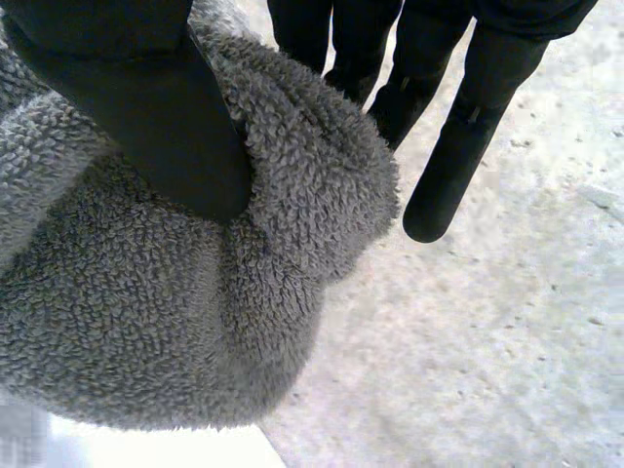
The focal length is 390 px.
Estimate the distance that separates point (456, 50) and point (294, 405). Report lengths in m. Leave out the unit.
0.606
How much distance separates the camera from point (456, 50) in m? Leave out the unit.
0.604
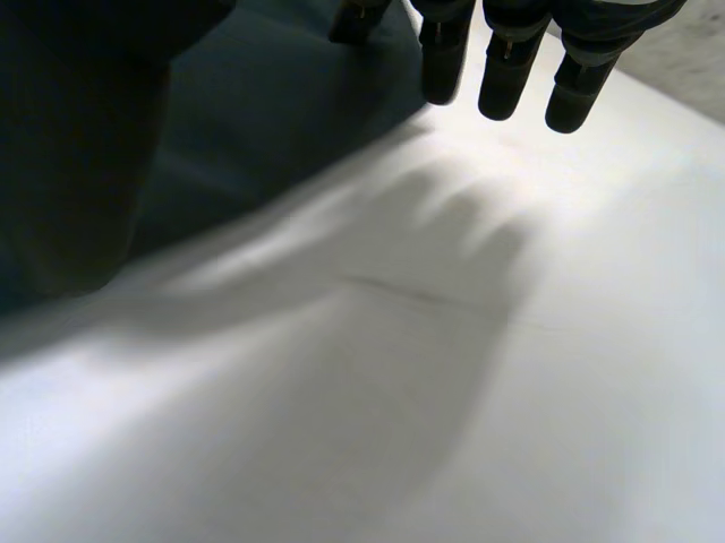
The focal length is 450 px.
Estimate the distance that separates point (175, 289) and point (681, 188). Report lengths in m. Leave out the unit.
0.328
How much distance separates the camera from point (681, 188) in m? Leave out the unit.
0.302
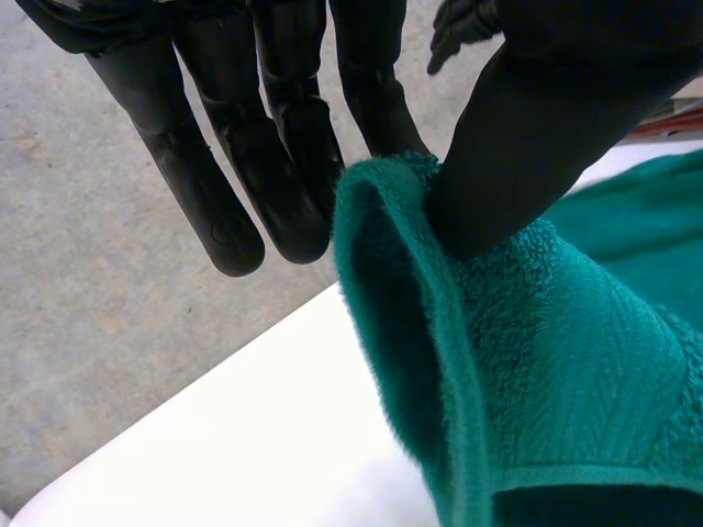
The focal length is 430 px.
Estimate the distance that separates point (63, 234) and point (18, 482). Report lengths in m. Leave out the unit.
0.363
How much distance separates the camera from point (265, 350) in m? Leave out the unit.
0.654
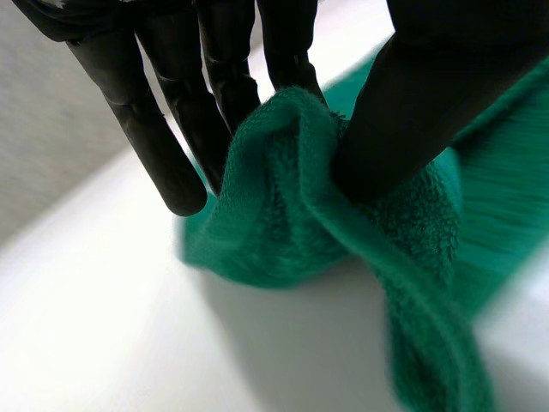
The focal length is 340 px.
Estimate the distance that separates point (64, 232) and point (126, 213). Report lengths in m. Leave out the unit.
0.129
How much distance separates the camera from point (21, 48) in m? Leave out the unit.
0.496
